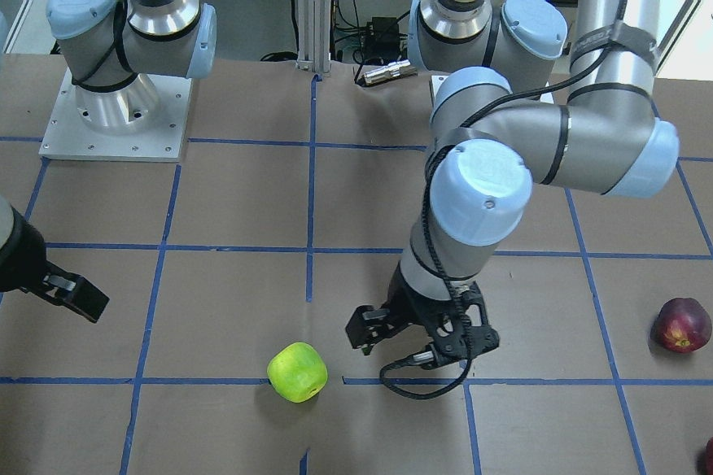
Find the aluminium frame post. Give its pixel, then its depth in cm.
(312, 23), 109.9 cm
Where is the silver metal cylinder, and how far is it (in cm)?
(393, 69), 118.6 cm
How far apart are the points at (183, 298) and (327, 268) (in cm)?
23.9
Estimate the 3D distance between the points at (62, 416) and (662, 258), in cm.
100.4
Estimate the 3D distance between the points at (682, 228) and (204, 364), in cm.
87.4
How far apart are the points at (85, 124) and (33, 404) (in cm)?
54.0
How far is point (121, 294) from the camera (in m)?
0.91
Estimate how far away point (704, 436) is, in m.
0.83
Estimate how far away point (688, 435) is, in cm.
83.9
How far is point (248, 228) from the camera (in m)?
0.99
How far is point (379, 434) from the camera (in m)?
0.82
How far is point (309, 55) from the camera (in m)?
1.16
